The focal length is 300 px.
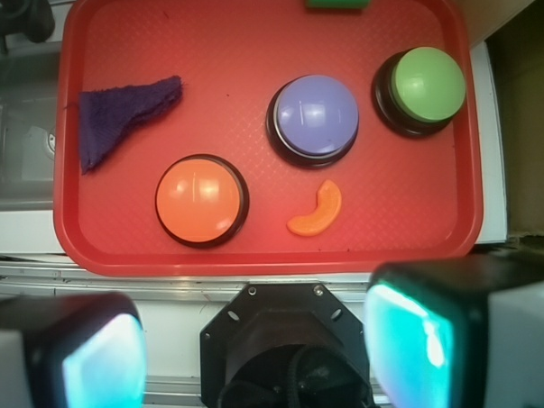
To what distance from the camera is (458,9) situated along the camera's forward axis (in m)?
0.31

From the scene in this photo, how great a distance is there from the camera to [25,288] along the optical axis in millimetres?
283

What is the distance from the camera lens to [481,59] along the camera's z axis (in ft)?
1.07

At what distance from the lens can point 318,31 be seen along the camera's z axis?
31.0 cm

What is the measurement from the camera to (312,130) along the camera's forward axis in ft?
0.88

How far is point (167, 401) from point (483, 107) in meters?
0.46

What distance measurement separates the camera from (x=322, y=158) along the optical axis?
274 mm

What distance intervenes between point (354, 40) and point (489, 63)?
0.536ft

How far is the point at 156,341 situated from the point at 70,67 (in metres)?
0.29

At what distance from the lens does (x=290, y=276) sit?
28.6 cm

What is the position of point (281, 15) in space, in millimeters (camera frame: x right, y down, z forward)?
(10, -200, 308)

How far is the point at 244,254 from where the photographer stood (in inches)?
11.34

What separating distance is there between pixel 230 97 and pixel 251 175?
0.08m

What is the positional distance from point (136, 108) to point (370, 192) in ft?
0.81

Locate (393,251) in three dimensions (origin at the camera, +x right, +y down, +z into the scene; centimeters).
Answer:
(12.1, 4.7, 29.7)

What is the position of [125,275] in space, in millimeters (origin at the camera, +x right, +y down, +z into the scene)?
(-137, 67, 270)

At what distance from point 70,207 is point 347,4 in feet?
1.15

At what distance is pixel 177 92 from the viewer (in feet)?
0.95
